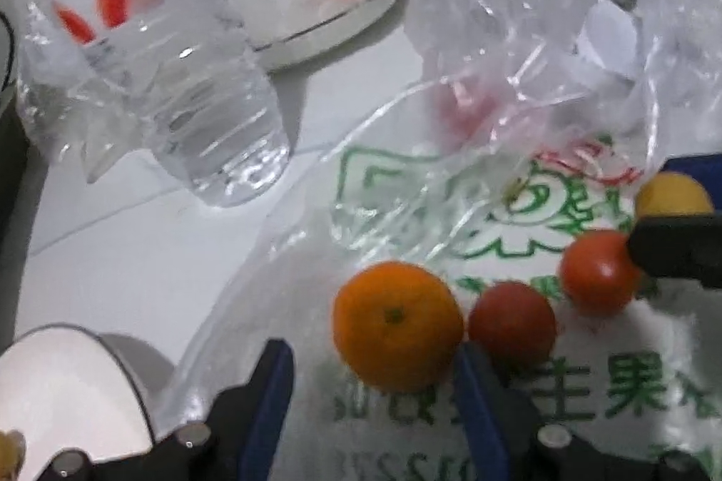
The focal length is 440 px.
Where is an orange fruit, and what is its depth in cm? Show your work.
Pixel: (398, 322)
Opposite edges: (354, 276), (441, 377)
Apparent span = sqrt((441 - 354)^2 + (377 - 276)^2) = 133 px
Physical span: about 3.9 cm
Depth = focal length * physical span / apparent span = 440 * 3.9 / 133 = 12.9 cm
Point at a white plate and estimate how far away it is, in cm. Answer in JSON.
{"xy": [57, 387], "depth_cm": 16.1}
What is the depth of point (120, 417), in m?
0.142
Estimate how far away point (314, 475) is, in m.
0.128
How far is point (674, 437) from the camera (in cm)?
10.2
